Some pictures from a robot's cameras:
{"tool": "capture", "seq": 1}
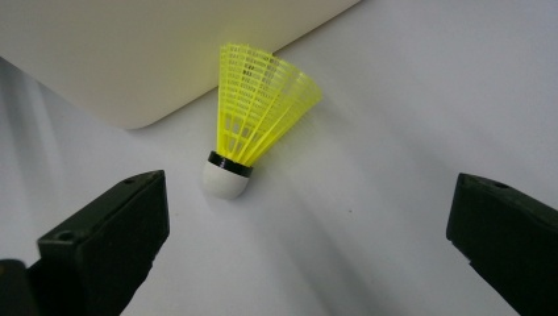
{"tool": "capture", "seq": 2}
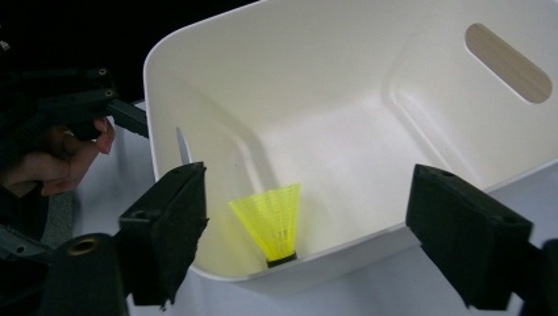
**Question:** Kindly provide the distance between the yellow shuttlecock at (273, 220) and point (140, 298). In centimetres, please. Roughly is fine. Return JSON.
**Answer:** {"value_cm": 19}

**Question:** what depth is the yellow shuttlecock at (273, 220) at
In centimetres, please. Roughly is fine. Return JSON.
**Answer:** {"value_cm": 26}

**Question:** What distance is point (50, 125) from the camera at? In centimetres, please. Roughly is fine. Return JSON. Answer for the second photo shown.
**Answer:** {"value_cm": 20}

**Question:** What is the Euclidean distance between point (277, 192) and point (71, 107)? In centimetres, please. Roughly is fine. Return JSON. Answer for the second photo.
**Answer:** {"value_cm": 18}

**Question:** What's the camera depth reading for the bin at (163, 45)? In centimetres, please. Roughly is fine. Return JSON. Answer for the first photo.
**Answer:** {"value_cm": 15}

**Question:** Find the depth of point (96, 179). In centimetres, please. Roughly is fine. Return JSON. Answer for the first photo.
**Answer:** {"value_cm": 20}

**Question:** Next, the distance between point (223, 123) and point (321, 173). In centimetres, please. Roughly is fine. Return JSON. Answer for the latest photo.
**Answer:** {"value_cm": 11}

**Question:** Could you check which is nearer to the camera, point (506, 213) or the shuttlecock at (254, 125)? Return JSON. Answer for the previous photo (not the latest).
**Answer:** {"value": "point (506, 213)"}

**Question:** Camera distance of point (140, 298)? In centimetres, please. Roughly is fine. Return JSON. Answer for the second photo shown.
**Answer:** {"value_cm": 7}

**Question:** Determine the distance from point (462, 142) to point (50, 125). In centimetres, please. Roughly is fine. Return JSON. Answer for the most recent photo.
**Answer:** {"value_cm": 35}

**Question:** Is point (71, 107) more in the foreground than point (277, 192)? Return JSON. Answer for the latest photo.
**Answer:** {"value": true}

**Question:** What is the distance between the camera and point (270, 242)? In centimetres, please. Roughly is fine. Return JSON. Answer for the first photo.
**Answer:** {"value_cm": 16}

